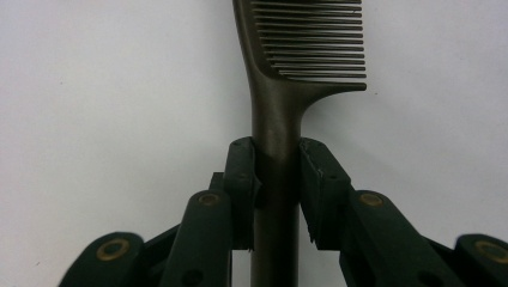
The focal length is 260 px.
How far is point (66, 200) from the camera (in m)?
0.130
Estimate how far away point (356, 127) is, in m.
0.130
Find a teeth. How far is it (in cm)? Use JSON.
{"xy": [310, 44], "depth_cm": 8.0}
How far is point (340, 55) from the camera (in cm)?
8.2
